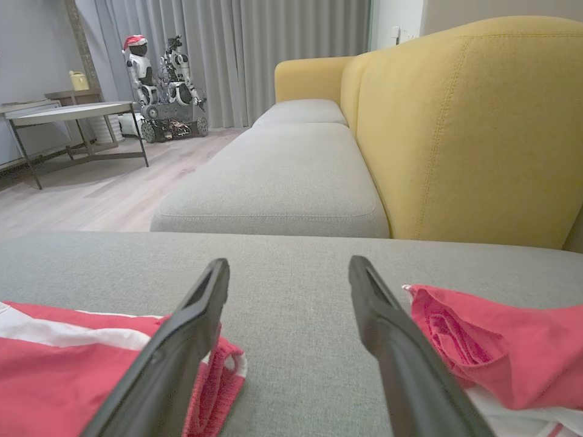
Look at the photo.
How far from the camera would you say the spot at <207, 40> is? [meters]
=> 3.44 m.
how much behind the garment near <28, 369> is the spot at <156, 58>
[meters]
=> 3.31 m.
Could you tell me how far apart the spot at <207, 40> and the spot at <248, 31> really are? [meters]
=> 0.48 m.
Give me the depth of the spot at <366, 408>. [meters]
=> 0.22 m.
